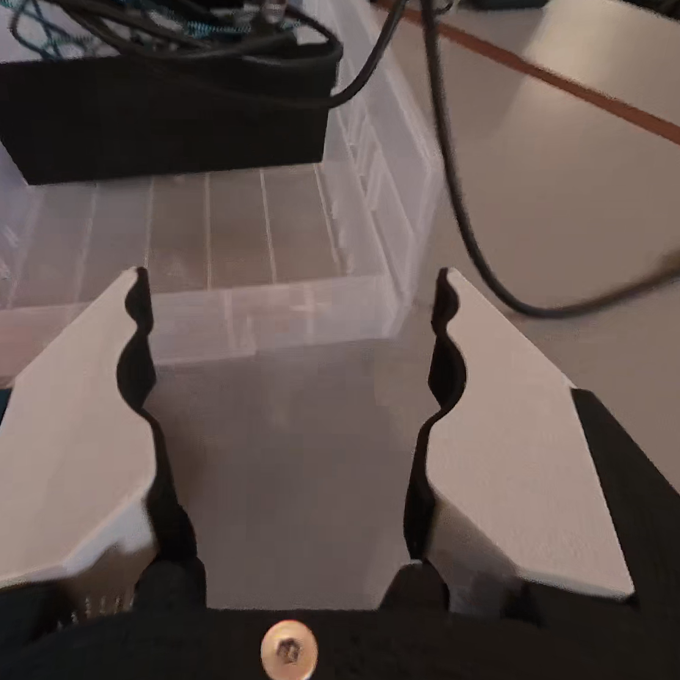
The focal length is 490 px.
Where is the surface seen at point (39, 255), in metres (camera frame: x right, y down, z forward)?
(-0.171, -0.049, 0.259)

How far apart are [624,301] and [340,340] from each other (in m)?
0.153

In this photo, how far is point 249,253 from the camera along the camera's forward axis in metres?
0.270

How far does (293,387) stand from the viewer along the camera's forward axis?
22.7cm

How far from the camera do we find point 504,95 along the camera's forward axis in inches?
14.64

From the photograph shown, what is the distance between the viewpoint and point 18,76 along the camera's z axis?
0.218m

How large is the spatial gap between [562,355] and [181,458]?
0.596 feet

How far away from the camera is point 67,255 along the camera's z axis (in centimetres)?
26.0

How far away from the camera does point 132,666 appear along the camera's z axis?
5.0cm

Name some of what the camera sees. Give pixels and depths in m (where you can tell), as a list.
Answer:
- black divider [151,124]: 0.257 m
- white table [659,359]: 0.249 m
- clear plastic bin [228,232]

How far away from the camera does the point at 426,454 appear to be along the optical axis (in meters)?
0.080

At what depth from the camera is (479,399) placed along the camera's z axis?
9.0 centimetres

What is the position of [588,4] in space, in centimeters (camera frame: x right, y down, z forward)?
(22.8, -31.7, 46.5)
